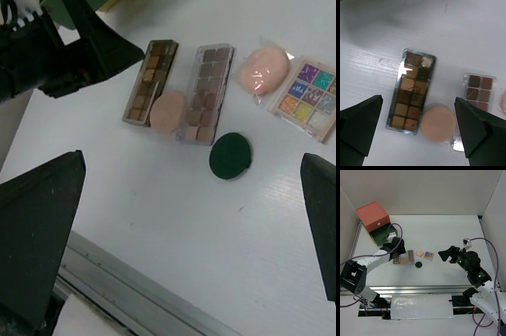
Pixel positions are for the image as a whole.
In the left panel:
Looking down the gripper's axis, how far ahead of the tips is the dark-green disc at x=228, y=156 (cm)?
15.2 cm.
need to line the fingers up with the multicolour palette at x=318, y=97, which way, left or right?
Right.
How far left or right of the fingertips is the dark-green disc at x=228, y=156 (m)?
Right 0.030 m.
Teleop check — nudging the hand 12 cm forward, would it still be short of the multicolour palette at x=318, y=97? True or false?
True.
